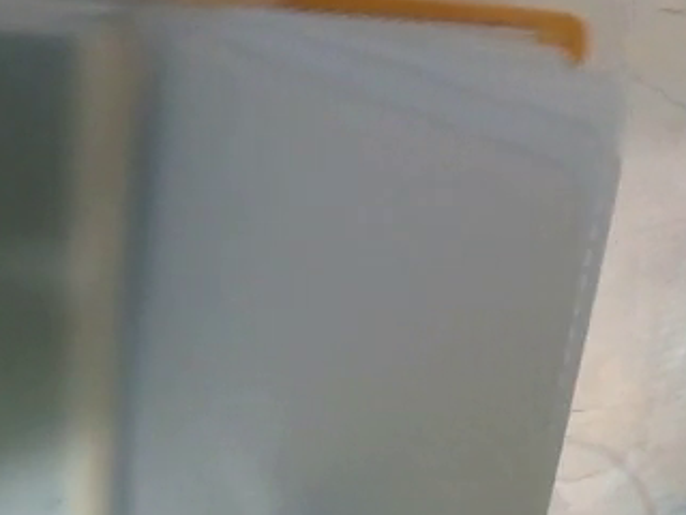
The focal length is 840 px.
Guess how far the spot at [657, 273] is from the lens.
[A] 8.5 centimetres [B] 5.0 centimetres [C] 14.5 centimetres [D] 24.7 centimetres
[D] 24.7 centimetres
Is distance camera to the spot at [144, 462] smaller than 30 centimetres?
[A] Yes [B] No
[A] Yes
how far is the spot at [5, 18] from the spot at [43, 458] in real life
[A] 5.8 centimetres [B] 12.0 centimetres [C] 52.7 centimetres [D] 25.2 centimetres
[A] 5.8 centimetres
